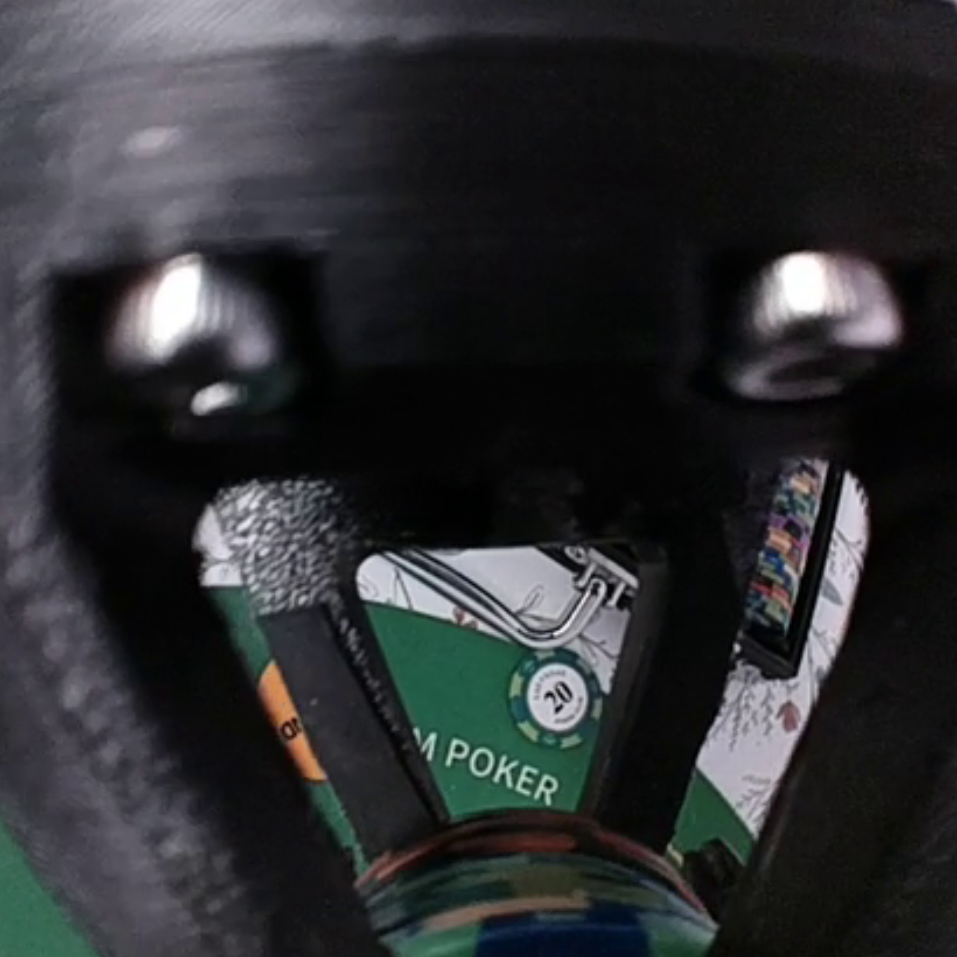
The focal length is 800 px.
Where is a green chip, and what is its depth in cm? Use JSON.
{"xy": [552, 687], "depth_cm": 30.0}
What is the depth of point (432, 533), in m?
0.087
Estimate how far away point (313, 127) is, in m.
0.022
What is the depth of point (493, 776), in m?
0.280
